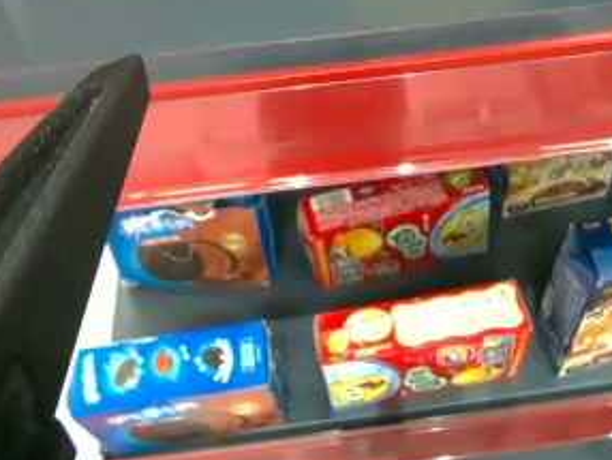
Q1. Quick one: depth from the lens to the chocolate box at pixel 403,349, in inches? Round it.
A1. about 18 inches

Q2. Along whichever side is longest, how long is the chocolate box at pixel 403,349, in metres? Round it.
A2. about 0.14 metres

